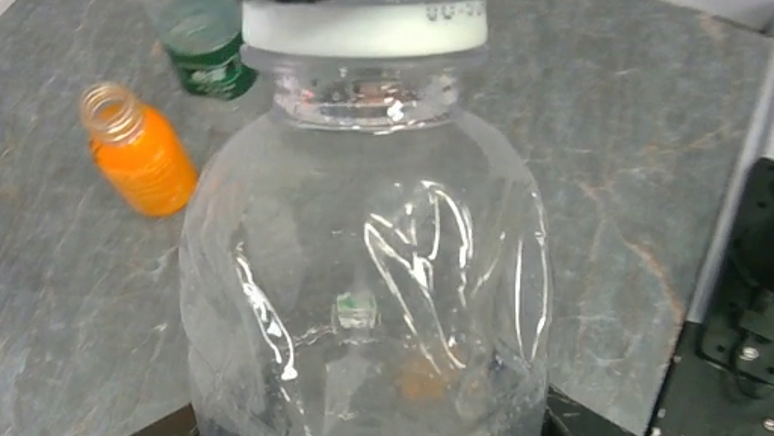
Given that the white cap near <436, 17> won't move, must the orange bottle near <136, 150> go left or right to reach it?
Right.

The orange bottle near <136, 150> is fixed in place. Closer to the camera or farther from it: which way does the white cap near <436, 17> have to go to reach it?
Farther.

